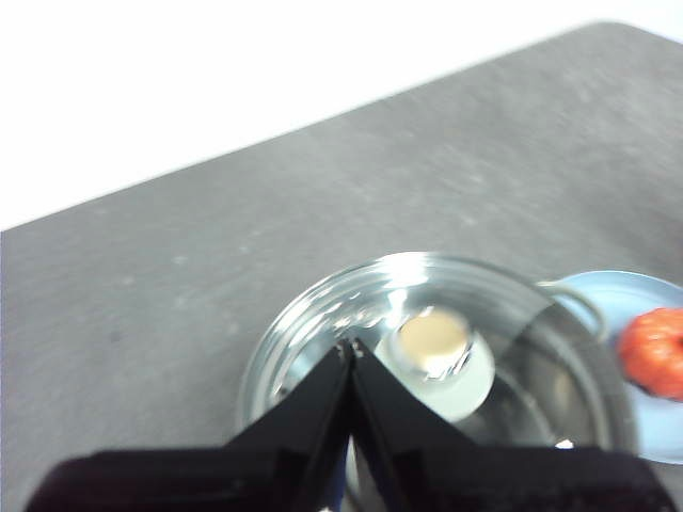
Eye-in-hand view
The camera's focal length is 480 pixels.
Not the pixel distance, the real one: how far is the pumpkin at pixel (654, 352) from the lid at pixel (427, 340)? Round it.
25 centimetres.
For this image, determine the depth of the point at (440, 274). Round it.
39 centimetres.
Compute the norm of the vector from the point at (593, 61) to the point at (161, 216). Round it.
78 centimetres.
Tell me the depth offset from the lid at pixel (427, 340) to the pumpkin at pixel (654, 352). Round it.
13 centimetres.
What's the camera depth reading for the point at (593, 61)? Round it.
87 centimetres.
Depth reading at the point at (161, 216)? Round it.
68 centimetres.
